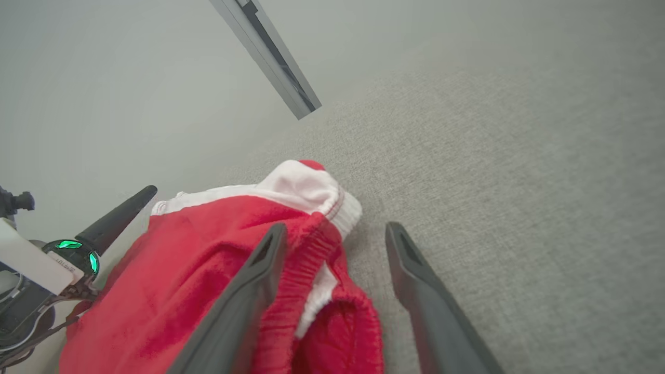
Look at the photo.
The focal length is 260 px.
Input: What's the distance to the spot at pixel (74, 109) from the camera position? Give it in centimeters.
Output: Estimated at 55.0 cm.
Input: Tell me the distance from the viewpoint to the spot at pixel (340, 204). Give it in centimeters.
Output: Maybe 11.4 cm.
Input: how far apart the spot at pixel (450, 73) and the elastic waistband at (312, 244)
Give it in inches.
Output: Roughly 6.9 in in a straight line.
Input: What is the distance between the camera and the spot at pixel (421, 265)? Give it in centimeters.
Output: I'd estimate 8.3 cm.
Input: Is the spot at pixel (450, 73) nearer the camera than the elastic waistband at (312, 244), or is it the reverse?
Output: The elastic waistband at (312, 244), it seems.
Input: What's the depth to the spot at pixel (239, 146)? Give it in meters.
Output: Its depth is about 0.643 m.
